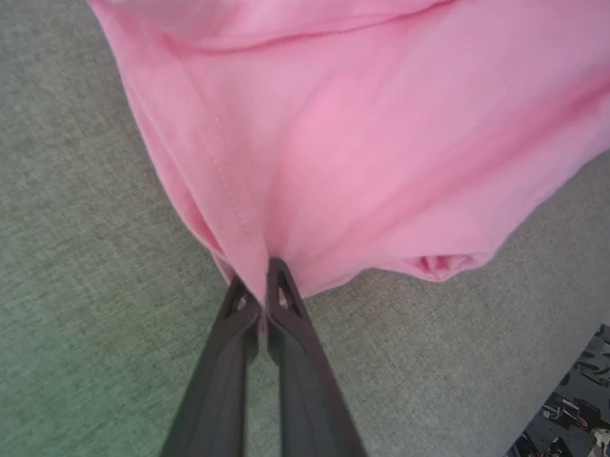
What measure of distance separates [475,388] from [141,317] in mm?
150

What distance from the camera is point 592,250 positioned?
0.20 m

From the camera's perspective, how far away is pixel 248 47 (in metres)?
0.11

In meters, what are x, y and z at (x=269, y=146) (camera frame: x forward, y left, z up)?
(0.118, 0.013, 0.031)

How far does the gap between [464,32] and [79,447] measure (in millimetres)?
209

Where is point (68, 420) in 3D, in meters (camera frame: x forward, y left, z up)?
(0.090, 0.072, -0.059)

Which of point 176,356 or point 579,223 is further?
point 579,223

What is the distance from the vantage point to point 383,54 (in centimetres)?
12.9

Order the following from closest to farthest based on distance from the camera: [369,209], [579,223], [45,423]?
[45,423] < [369,209] < [579,223]

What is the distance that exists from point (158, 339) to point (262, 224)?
53mm

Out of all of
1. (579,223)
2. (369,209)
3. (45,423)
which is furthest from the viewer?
(579,223)

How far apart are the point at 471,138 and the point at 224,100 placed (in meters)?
0.11

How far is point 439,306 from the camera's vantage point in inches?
5.76

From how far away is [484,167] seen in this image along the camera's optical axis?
5.71 inches

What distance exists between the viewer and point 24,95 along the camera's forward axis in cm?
10.0

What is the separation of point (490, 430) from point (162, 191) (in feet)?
0.62

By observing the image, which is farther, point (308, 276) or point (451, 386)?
point (451, 386)

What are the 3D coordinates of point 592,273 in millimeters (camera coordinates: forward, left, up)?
(197, -169, -27)

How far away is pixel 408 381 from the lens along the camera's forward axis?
0.14m

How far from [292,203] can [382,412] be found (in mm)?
91

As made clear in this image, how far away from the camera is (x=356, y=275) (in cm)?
12.8

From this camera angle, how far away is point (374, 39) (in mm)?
128
